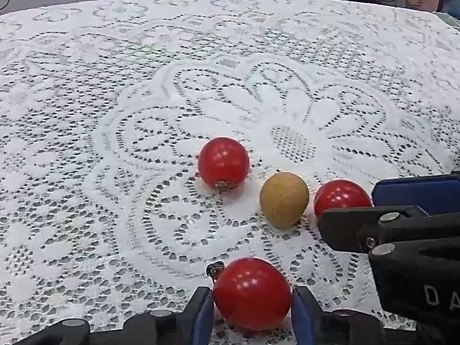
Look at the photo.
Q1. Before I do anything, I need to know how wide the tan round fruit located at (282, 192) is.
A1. Around 2.7 cm

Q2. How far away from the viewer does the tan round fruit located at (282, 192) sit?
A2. Around 20.2 cm

